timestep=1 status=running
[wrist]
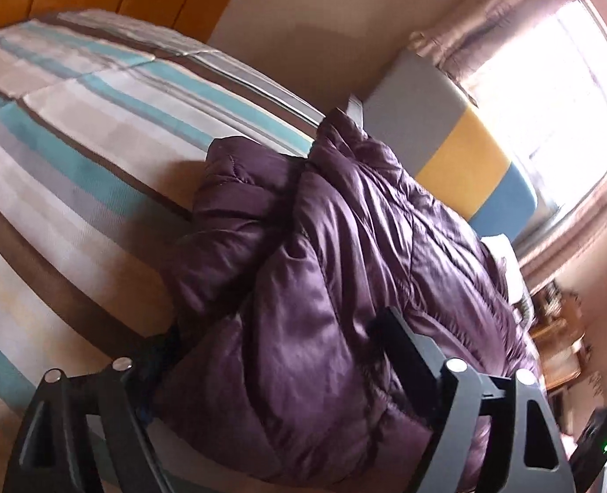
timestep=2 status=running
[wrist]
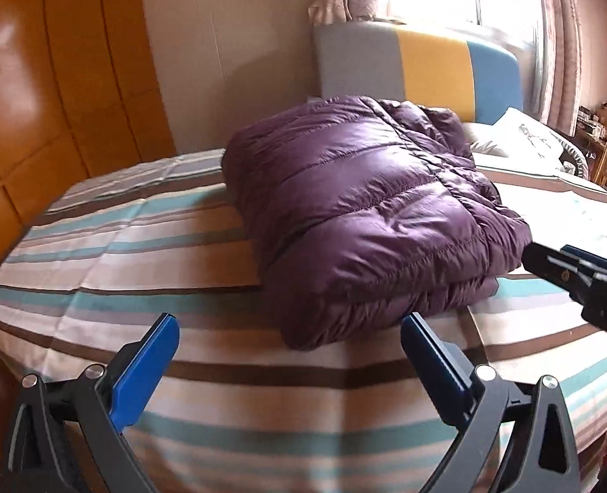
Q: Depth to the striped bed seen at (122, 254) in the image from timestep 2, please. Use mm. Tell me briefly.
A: The striped bed seen at (122, 254) in the image from timestep 2 sits about 319 millimetres away.
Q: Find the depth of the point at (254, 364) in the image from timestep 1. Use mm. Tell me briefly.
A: 80 millimetres.
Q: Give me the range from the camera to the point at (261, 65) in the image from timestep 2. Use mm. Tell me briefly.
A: Close to 1163 millimetres.
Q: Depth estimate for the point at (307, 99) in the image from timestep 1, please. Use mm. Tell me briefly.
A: Looks like 1248 millimetres.
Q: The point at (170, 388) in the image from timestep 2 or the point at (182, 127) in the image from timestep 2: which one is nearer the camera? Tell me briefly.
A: I'd say the point at (170, 388) in the image from timestep 2.
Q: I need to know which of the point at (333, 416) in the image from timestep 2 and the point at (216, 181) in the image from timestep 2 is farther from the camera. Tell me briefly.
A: The point at (216, 181) in the image from timestep 2 is more distant.
